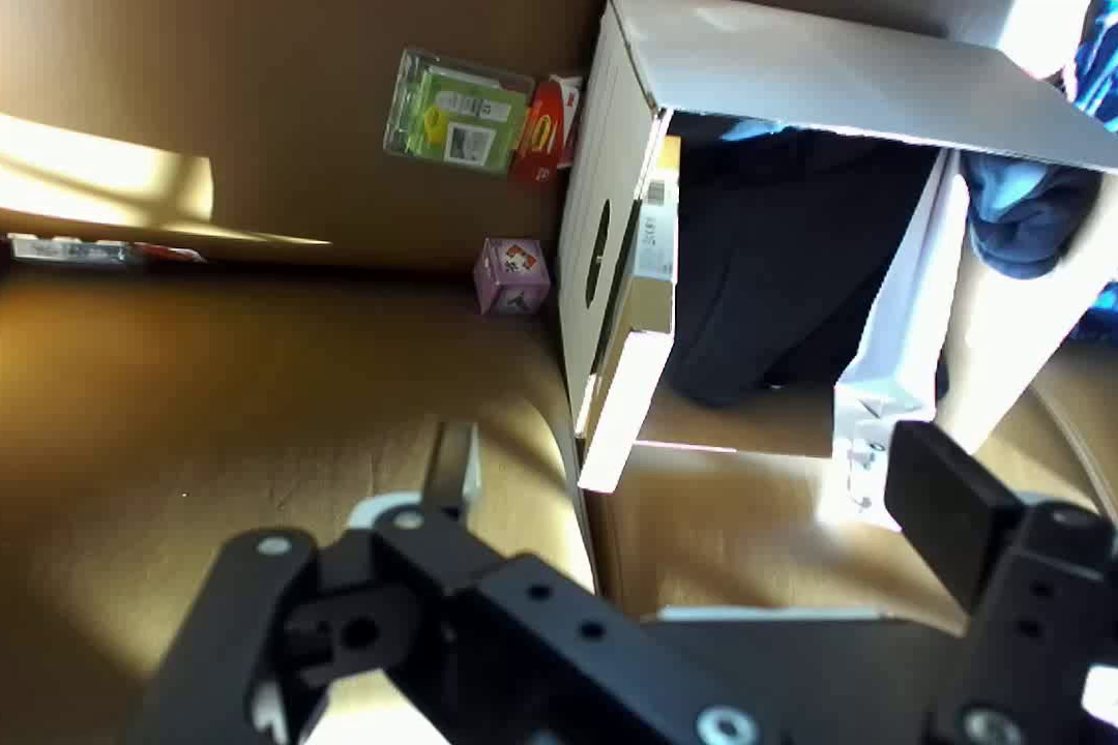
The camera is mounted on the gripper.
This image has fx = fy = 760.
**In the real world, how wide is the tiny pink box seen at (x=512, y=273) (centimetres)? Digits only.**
8.4

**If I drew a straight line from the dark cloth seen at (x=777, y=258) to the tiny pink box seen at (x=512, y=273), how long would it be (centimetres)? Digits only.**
28.5

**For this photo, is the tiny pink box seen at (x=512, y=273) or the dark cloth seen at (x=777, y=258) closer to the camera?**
dark cloth

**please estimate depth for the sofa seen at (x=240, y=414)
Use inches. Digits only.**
26.3

